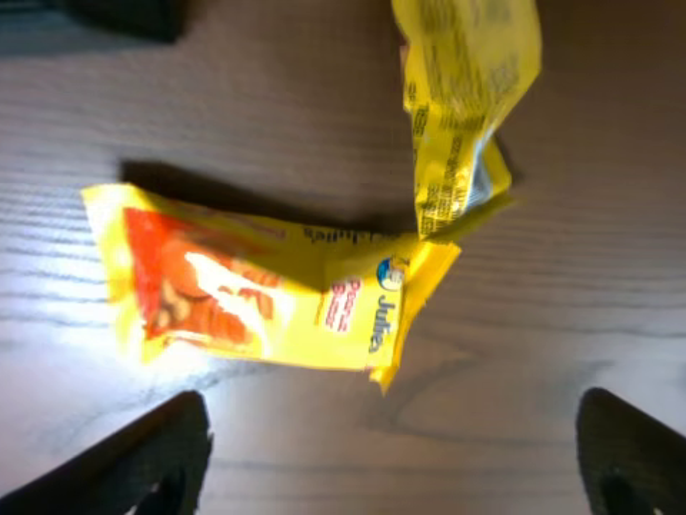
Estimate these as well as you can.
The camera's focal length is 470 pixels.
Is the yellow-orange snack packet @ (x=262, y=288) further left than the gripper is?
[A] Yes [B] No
A
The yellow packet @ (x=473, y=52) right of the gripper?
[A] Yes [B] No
A
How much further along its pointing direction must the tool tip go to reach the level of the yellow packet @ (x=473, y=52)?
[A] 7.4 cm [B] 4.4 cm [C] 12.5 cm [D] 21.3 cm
A
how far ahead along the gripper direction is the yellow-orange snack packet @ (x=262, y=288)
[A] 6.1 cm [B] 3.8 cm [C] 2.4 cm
A
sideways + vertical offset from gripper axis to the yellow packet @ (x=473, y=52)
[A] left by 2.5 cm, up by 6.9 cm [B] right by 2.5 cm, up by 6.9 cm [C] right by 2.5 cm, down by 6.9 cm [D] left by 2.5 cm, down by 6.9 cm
B
